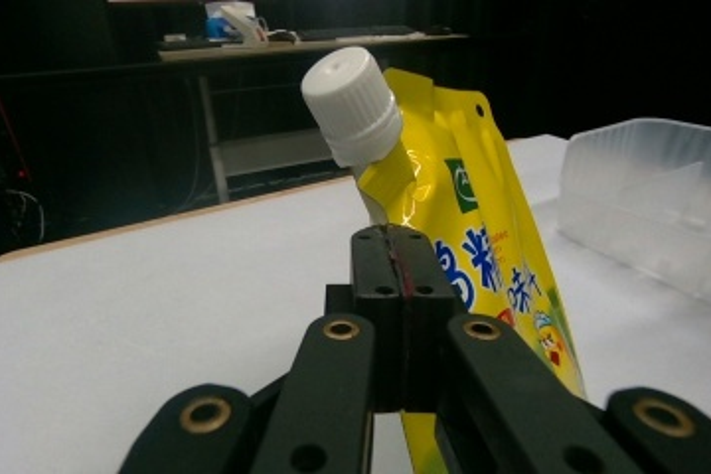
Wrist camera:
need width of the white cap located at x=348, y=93 20 mm
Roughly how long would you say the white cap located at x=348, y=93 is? 32 mm
